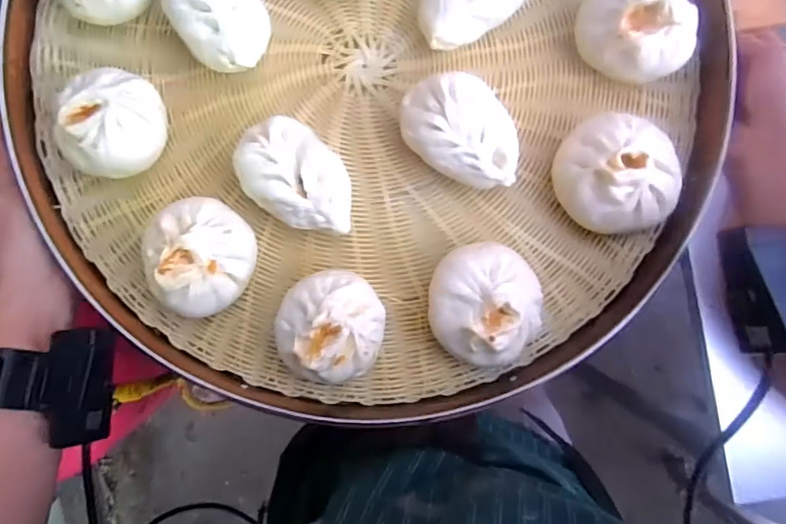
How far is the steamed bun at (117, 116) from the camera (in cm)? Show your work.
Edge pixels: (53, 123), (168, 123)
Real size ≈ 7.8 cm
Size in pixels = 168 − 53 = 115 px
Focal length ≈ 510 px
Depth = focal length × real size / size in pixels = 510 × 7.8 / 115 = 34.6 cm
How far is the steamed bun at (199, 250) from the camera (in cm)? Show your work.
Edge pixels: (197, 196), (197, 319)
Real size ≈ 8.3 cm
Size in pixels = 319 − 196 = 123 px
Depth = focal length × real size / size in pixels = 510 × 8.3 / 123 = 34.4 cm
